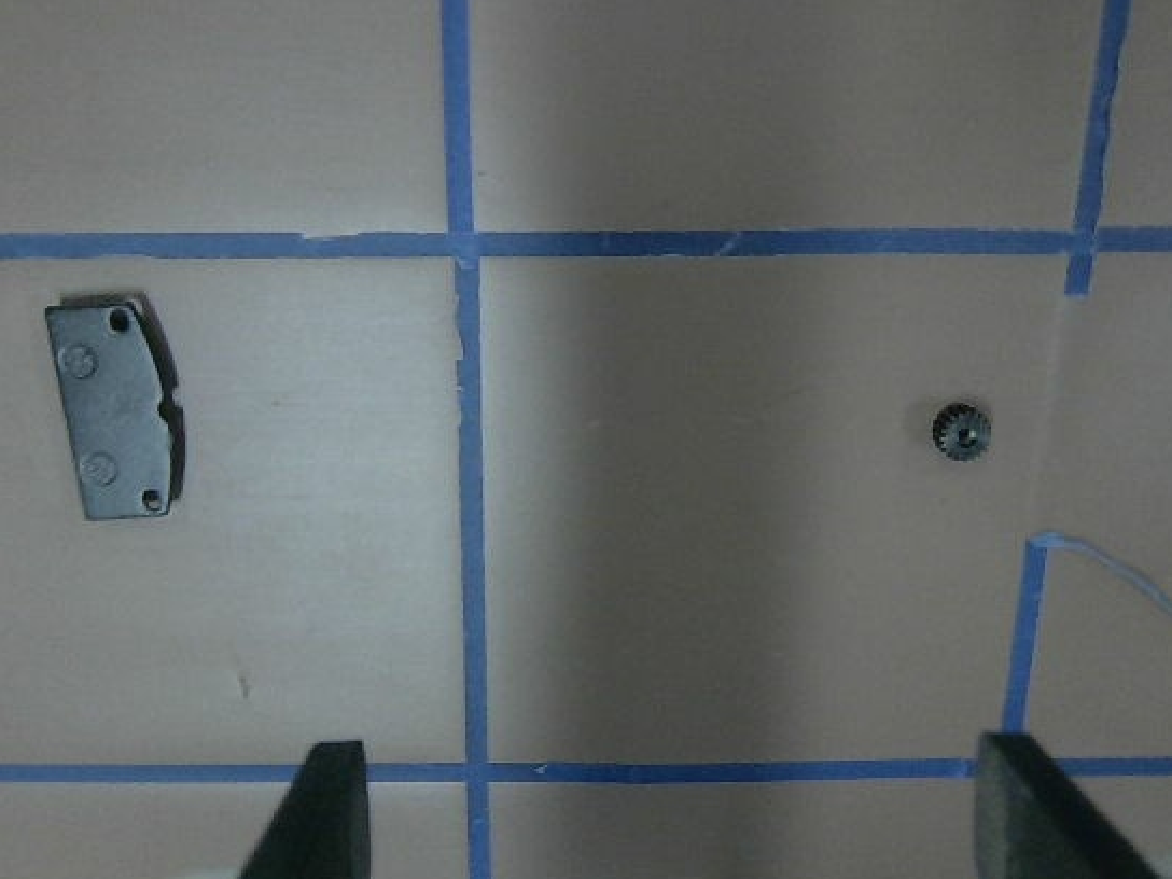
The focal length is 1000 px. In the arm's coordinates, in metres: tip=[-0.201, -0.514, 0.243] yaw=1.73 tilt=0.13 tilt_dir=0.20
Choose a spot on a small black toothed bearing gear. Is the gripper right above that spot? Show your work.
Small black toothed bearing gear: pixel (961, 431)
Going straight down, the gripper lands at: (617, 392)
Offset right in the image ≈ 0.140 m
Offset up in the image ≈ -0.019 m
Image right, in the arm's axes = (cos(yaw), sin(yaw)) = (cos(1.73), sin(1.73)) = (-0.159, 0.987)
Image up, in the arm's axes = (-sin(yaw), cos(yaw)) = (-0.987, -0.159)
Move = offset right × image right + offset up × image up = 0.140 × (-0.159, 0.987) + (-0.019) × (-0.987, -0.159) = (-0.004, 0.141) m
New position = tip + move = (-0.201, -0.514) + (-0.004, 0.141) = (-0.205, -0.373) m
Distance to move = √((-0.004)² + 0.141²) = 0.141 m
Lined up (within 0.02 m)? 0.141 ≥ 0.02, so no
